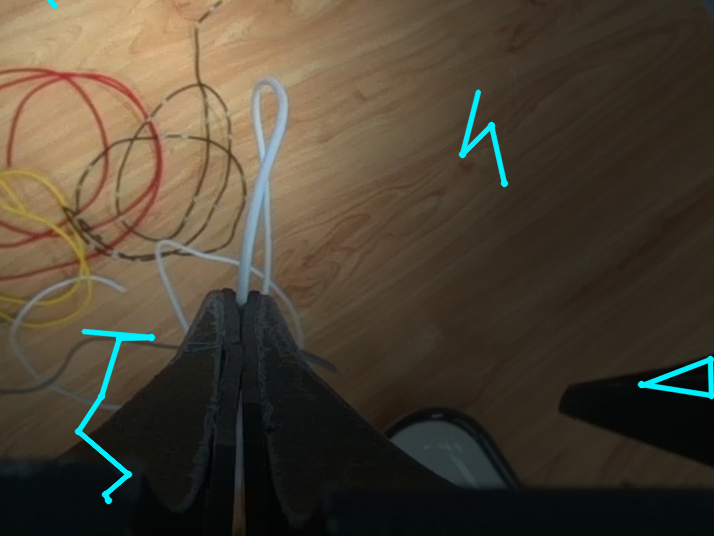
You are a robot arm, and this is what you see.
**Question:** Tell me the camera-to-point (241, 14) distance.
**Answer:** 0.492 m.

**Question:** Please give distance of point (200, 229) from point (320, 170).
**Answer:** 0.086 m.

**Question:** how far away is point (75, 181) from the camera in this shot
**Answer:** 0.435 m.

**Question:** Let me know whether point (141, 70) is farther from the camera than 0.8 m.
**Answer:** No.

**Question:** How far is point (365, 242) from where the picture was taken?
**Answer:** 0.501 m.

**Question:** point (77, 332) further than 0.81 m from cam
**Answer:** No.

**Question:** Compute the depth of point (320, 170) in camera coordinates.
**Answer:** 0.497 m.

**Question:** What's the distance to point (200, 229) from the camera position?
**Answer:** 0.459 m.

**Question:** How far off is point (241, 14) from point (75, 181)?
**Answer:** 0.150 m.

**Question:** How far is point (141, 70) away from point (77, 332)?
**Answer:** 0.156 m.

